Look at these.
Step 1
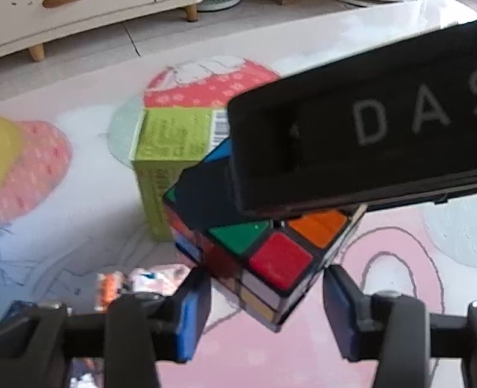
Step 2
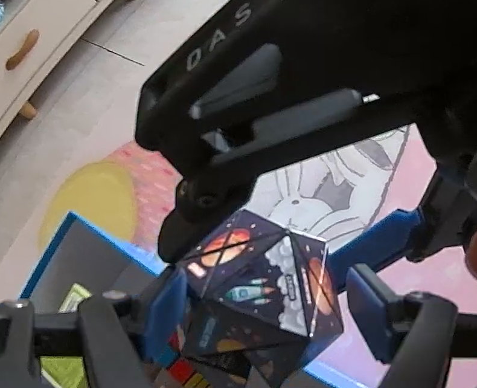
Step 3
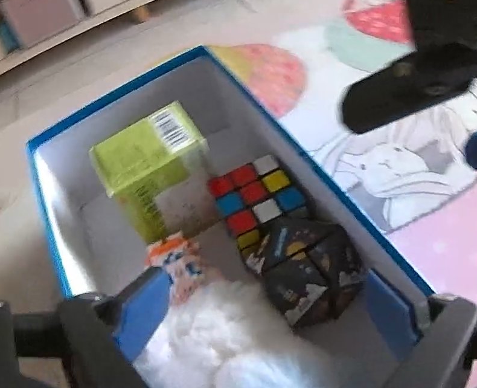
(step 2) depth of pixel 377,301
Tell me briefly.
10.9 cm or so.
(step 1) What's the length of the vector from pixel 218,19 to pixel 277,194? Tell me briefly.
Roughly 152.0 cm.
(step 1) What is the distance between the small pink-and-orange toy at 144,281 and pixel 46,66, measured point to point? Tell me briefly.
They're about 125.4 cm apart.
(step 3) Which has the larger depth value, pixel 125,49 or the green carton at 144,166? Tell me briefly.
Farther: pixel 125,49
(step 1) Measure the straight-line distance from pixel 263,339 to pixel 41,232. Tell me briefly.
It's about 19.4 cm.
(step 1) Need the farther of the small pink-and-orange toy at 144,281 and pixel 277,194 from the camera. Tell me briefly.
My answer is the small pink-and-orange toy at 144,281.
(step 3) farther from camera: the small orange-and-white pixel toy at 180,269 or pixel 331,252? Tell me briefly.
The small orange-and-white pixel toy at 180,269 is more distant.
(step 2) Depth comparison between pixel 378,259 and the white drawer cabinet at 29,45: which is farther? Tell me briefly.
It's the white drawer cabinet at 29,45.
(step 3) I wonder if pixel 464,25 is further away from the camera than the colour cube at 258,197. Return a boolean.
False
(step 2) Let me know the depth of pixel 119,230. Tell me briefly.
Its depth is about 46.5 cm.
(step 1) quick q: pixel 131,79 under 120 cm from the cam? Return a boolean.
True
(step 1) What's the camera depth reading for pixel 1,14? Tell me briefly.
I'd say 113.0 cm.
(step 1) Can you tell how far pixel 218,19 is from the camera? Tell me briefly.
The depth is 146.3 cm.
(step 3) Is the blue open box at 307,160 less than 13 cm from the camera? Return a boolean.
False
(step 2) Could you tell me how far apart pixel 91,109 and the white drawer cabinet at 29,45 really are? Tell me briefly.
Best guess: 28.5 cm.
